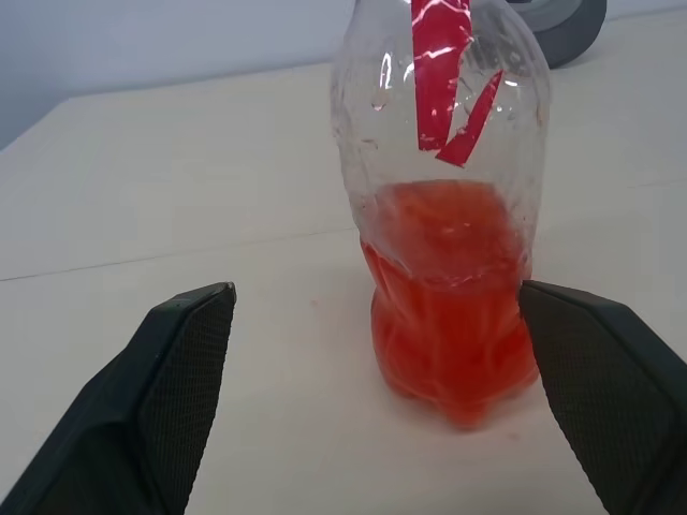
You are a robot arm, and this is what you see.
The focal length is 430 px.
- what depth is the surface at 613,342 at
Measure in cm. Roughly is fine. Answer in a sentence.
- Measured from the camera, the surface at 613,342 is 7 centimetres away.
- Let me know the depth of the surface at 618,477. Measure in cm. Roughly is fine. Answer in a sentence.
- In this image, the depth of the surface at 618,477 is roughly 7 centimetres.
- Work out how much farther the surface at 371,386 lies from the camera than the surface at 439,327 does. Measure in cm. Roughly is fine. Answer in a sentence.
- Relative to the surface at 439,327, the surface at 371,386 is further back by 3 centimetres.
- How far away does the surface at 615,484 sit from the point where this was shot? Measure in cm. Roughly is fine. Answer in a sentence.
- The distance from the camera to the surface at 615,484 comes out to 7 centimetres.
